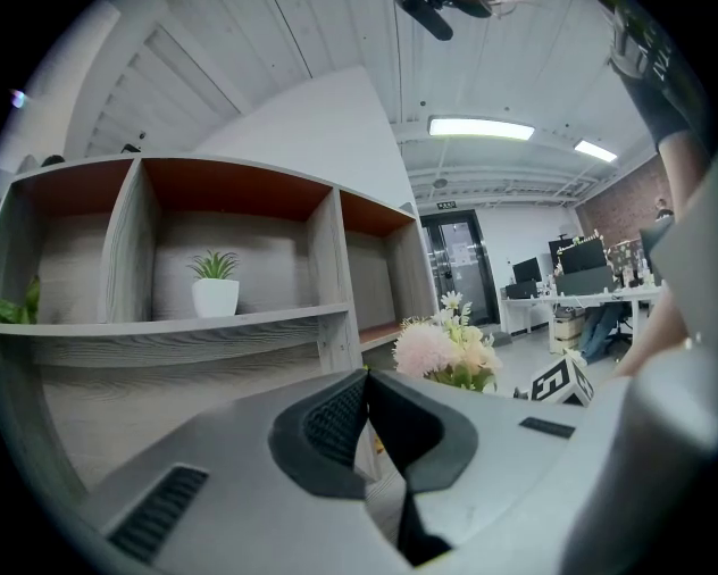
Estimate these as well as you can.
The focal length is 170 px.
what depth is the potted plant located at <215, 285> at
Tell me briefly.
From the viewpoint of this photo, the potted plant located at <215, 285> is 0.18 m away.
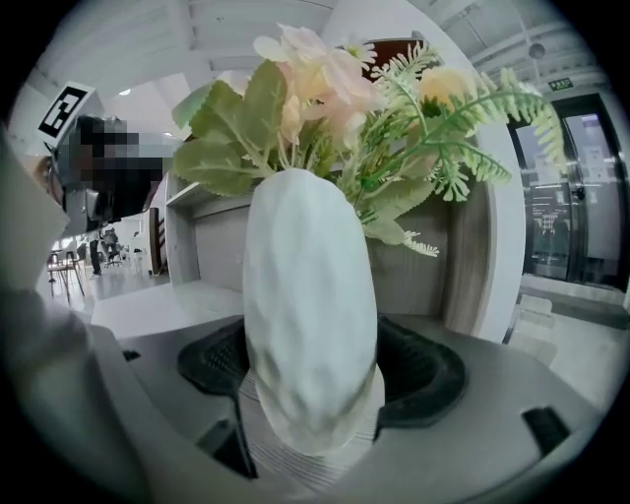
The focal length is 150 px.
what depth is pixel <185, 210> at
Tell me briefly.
From the viewpoint of this photo, pixel <185, 210> is 0.50 m away.
